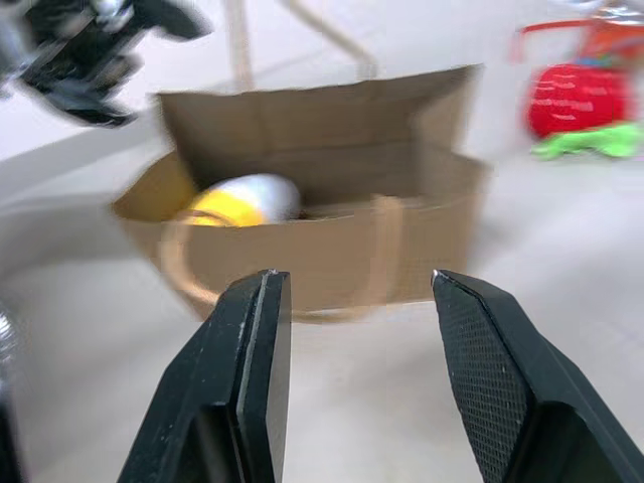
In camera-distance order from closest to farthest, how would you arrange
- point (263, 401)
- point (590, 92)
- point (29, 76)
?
point (263, 401)
point (29, 76)
point (590, 92)

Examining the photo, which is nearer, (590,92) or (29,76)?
(29,76)

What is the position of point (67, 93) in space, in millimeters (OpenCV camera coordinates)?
(-167, -99, 264)

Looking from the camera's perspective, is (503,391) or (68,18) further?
(68,18)

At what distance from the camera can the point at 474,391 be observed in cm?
7.6

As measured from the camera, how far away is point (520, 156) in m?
0.351

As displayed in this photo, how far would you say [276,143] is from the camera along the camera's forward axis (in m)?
0.295

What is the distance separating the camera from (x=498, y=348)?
6.6cm

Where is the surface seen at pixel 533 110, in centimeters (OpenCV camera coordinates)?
(19.2, -11.6, 35.1)

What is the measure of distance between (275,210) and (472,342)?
8.75 inches

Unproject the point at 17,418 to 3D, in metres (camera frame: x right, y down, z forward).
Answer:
(-0.210, 0.124, 0.277)

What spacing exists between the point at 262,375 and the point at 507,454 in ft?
0.137

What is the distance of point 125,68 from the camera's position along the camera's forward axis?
0.964 feet

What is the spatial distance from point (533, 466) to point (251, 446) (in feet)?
0.146

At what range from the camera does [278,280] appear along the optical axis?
8.2 centimetres

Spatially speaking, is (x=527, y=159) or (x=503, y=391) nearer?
(x=503, y=391)

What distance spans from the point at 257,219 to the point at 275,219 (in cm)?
1.8

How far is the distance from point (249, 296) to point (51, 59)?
0.894 ft

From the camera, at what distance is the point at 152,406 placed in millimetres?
59

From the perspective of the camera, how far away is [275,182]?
305mm

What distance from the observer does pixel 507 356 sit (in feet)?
0.209

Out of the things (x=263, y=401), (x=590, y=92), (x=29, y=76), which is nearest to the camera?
(x=263, y=401)

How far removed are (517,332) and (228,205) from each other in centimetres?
22.2
